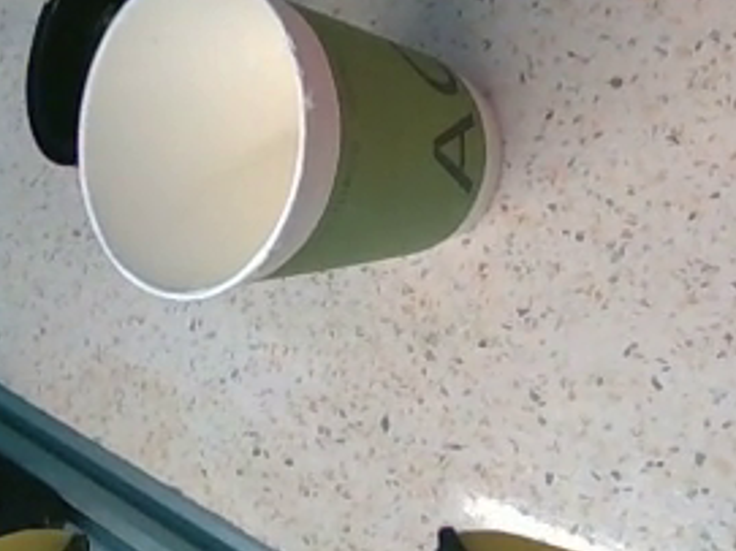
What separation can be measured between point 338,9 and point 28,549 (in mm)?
318

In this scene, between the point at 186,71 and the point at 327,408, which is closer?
the point at 186,71

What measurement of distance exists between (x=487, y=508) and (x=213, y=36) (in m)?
0.170

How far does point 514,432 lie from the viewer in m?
0.341

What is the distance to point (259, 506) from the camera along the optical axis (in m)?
0.409

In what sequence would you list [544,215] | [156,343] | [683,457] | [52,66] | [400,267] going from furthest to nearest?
1. [156,343]
2. [52,66]
3. [400,267]
4. [544,215]
5. [683,457]

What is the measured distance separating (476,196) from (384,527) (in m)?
0.121

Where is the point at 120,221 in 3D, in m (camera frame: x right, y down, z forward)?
(-0.071, -0.016, 0.299)

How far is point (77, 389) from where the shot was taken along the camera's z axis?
478 mm

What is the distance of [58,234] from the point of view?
486 mm

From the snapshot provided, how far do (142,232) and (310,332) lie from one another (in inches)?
4.16

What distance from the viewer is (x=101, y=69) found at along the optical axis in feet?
0.966

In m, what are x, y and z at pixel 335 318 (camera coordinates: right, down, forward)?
(-0.012, 0.015, 0.384)

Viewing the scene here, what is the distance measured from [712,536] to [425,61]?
0.154 metres

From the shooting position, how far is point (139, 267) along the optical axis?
0.287m

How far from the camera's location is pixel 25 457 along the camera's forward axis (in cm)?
50.2

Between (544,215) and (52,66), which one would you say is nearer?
(544,215)

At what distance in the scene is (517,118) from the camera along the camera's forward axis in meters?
0.337

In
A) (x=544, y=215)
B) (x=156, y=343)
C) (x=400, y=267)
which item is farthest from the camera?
(x=156, y=343)

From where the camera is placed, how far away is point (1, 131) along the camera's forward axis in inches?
20.25

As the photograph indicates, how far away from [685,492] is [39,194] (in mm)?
322

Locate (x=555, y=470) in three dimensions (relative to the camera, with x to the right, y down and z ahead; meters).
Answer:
(0.055, 0.058, 0.333)

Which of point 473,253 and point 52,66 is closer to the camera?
point 473,253
